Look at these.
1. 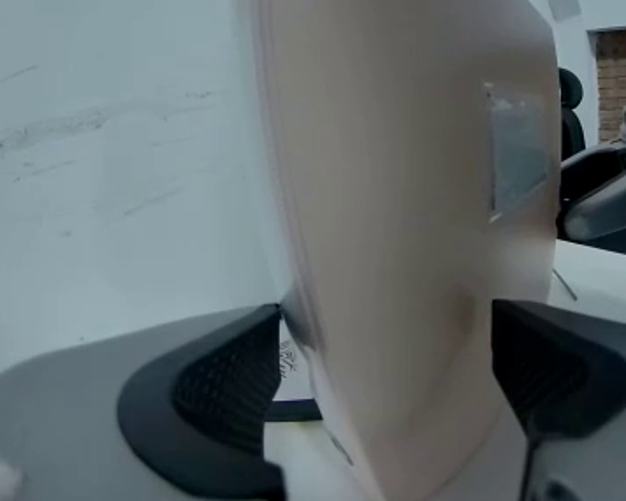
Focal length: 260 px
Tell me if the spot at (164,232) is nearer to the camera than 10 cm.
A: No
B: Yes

A

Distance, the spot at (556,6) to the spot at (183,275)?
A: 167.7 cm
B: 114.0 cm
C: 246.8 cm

A

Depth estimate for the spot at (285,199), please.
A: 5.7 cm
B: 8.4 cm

A

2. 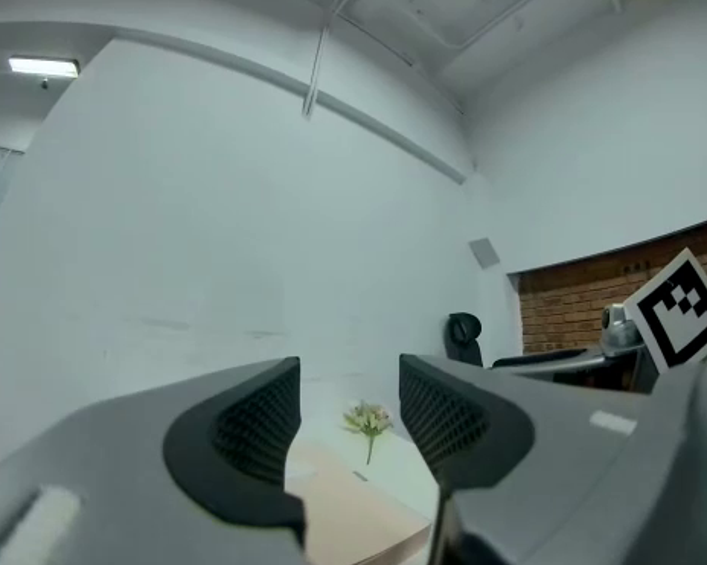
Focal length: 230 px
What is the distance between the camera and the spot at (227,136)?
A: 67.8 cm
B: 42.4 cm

A

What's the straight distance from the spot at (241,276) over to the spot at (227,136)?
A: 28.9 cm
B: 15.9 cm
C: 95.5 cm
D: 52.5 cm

D

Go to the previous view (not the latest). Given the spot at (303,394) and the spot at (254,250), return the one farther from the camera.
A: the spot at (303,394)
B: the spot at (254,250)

B

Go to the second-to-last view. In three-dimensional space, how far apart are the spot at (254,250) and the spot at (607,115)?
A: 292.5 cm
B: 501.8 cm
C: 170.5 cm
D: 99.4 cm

C

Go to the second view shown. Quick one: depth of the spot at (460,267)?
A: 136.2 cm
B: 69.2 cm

A

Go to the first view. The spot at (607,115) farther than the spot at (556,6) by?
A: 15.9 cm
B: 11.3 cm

A

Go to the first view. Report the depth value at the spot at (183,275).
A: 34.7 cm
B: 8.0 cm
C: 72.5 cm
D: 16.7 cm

A

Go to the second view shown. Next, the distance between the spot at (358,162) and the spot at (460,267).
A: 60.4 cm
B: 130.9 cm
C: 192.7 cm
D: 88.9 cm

D

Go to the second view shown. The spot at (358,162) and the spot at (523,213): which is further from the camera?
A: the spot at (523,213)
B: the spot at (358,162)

A

